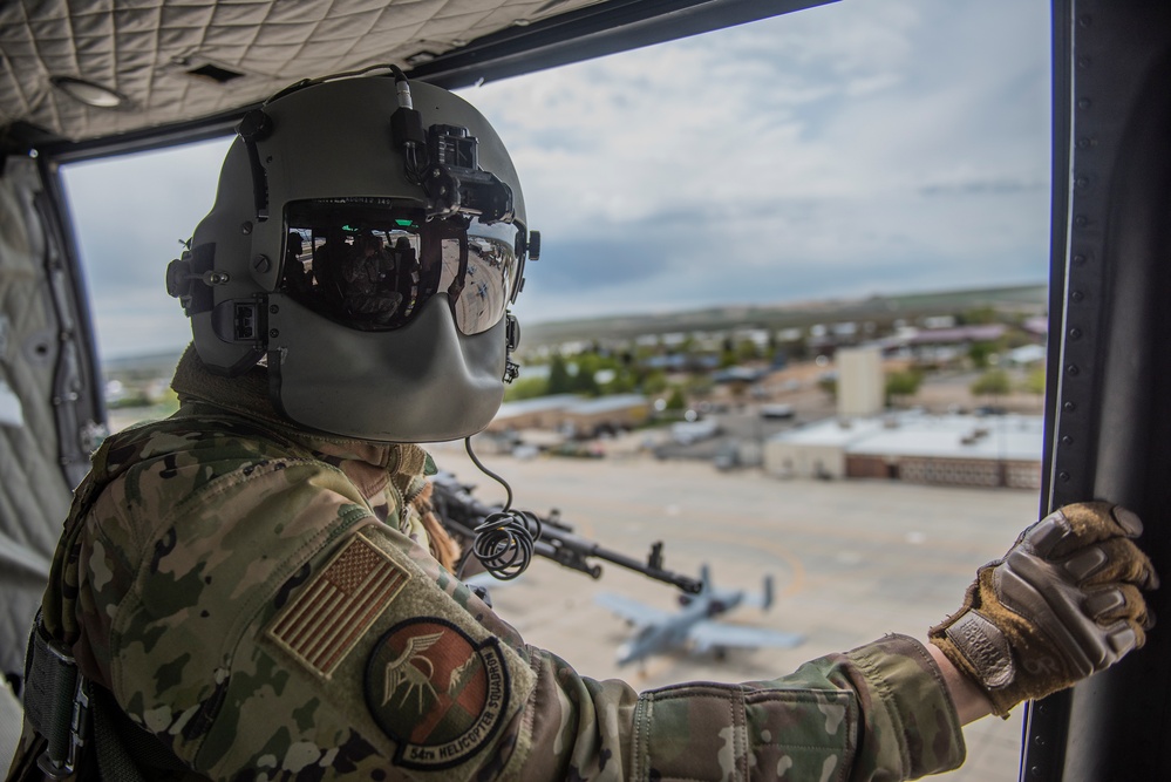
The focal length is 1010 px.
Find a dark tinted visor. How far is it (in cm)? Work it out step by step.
Pixel: (396, 264)
Edge pixels: (284, 252), (518, 276)
Size in pixels = √((518 − 284)² + (276 − 252)²) = 235 px
Actual size ≈ 19.3 cm
Distance = focal length × actual size ÷ size in pixels = 1010 × 19.3 ÷ 235 = 82.9 cm
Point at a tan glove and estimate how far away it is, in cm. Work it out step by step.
Pixel: (1053, 605)
Edge pixels: (968, 675), (1142, 530)
Size in pixels = √((1142 − 968)² + (675 − 530)²) = 226 px
Actual size ≈ 17.6 cm
Distance = focal length × actual size ÷ size in pixels = 1010 × 17.6 ÷ 226 = 78.7 cm
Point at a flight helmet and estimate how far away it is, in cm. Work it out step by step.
Pixel: (365, 260)
Edge pixels: (329, 77), (396, 440)
Size in pixels = √((396 − 329)² + (440 − 77)²) = 369 px
Actual size ≈ 30.5 cm
Distance = focal length × actual size ÷ size in pixels = 1010 × 30.5 ÷ 369 = 83.5 cm
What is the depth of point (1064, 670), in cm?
75.5
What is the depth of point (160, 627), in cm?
66.8
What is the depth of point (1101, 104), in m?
0.878
